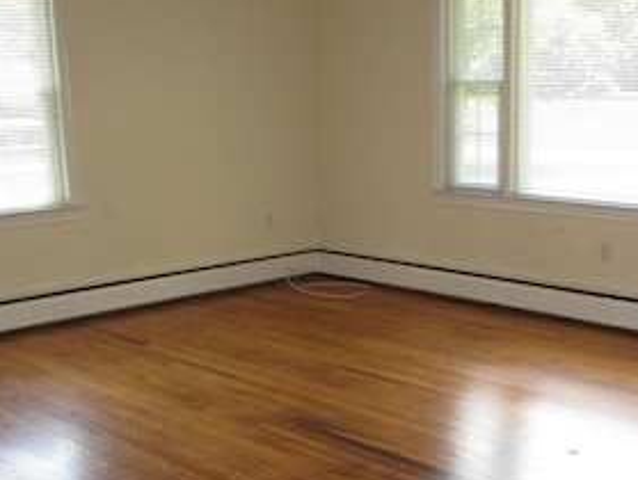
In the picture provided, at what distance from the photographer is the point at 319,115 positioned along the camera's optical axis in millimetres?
7510

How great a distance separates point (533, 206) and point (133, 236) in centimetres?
255

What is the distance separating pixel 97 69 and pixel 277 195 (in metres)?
1.63

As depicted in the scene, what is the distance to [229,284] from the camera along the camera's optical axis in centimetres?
709

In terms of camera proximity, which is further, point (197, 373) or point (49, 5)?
point (49, 5)

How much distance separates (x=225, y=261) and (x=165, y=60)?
4.62ft

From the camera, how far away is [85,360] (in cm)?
543

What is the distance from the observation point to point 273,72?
23.8 ft

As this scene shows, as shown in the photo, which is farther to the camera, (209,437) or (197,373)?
(197,373)

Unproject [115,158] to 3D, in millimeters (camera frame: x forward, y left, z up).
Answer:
(6490, 1266, 500)

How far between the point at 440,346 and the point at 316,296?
5.05ft

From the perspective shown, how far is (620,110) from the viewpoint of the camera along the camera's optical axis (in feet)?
18.5

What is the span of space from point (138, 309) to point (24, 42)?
1747 mm

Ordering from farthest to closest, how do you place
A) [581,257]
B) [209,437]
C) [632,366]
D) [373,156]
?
1. [373,156]
2. [581,257]
3. [632,366]
4. [209,437]

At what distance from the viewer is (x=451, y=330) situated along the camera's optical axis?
583 cm

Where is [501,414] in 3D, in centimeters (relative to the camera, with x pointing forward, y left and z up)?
(435, -80, -76)

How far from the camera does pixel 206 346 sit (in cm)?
563

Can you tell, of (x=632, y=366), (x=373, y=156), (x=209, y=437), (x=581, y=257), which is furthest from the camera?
(x=373, y=156)

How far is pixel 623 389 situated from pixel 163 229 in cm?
333

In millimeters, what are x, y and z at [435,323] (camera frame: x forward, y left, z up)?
(6003, -698, -500)

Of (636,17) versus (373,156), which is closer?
(636,17)

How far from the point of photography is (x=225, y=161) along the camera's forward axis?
7038 mm

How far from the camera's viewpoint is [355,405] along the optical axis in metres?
4.52
